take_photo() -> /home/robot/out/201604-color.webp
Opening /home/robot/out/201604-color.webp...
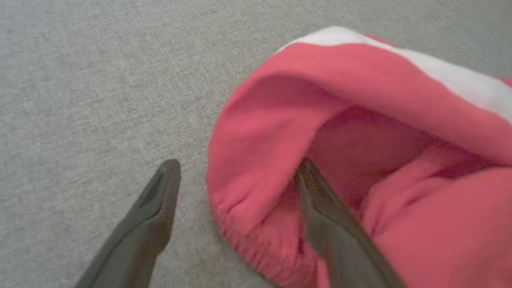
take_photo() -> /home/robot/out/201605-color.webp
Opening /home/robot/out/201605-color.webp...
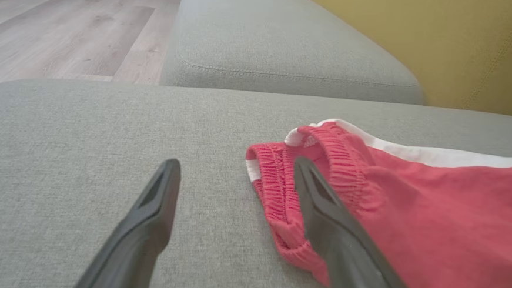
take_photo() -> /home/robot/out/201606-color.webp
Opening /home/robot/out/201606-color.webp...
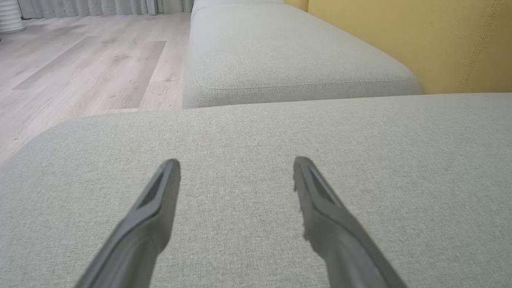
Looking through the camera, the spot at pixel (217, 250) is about 22.6 cm away.
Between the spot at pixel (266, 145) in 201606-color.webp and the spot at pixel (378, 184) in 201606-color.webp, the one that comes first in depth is the spot at pixel (378, 184) in 201606-color.webp.
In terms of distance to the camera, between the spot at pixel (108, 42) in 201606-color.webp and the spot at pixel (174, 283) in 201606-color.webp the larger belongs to the spot at pixel (108, 42) in 201606-color.webp.
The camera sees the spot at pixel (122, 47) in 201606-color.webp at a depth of 209.0 cm.
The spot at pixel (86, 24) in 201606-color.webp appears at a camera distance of 286.0 cm.
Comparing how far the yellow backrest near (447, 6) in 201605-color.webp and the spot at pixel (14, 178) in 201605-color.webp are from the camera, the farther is the yellow backrest near (447, 6) in 201605-color.webp.
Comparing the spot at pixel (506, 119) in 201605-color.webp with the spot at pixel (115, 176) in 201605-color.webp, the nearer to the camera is the spot at pixel (115, 176) in 201605-color.webp.
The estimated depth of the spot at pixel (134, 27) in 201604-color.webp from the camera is 16.3 cm.
